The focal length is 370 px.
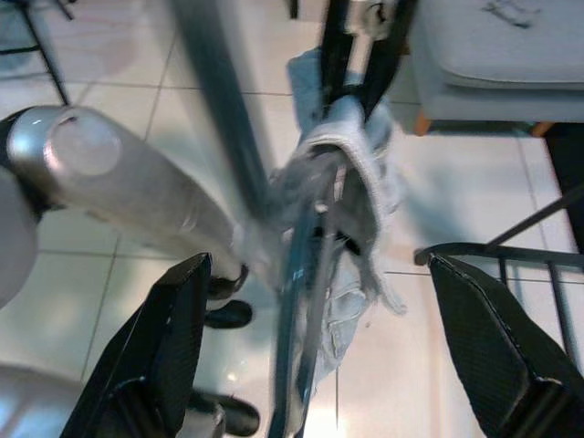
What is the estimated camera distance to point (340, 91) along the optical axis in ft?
0.696

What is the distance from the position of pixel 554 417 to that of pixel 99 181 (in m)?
0.327

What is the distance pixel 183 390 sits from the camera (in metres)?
0.082

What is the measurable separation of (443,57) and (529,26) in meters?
0.218

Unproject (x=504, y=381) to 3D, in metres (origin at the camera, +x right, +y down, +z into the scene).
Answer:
(0.044, 0.035, 0.075)

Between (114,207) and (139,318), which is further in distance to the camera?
(114,207)

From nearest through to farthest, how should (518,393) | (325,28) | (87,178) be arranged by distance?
(518,393) → (325,28) → (87,178)

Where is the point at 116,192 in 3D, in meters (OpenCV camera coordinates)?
(-0.157, -0.017, 0.325)

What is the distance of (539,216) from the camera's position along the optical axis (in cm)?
65.6

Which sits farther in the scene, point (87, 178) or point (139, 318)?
point (87, 178)

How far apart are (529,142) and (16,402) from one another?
1.257 metres

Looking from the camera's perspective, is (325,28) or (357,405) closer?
(325,28)

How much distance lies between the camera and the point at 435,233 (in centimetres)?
92.4

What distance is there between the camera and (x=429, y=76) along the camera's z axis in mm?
853

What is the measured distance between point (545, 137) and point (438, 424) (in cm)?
87.5

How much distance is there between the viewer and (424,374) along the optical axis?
0.779 m

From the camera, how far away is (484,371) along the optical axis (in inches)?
3.21

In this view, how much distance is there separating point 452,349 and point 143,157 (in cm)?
32.2

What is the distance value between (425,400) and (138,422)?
2.737 feet

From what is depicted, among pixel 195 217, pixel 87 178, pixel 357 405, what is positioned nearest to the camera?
pixel 87 178

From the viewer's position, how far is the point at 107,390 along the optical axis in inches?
2.59

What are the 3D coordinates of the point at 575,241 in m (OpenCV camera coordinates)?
(0.731, 0.077, 0.933)

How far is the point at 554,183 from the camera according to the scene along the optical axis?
1011mm
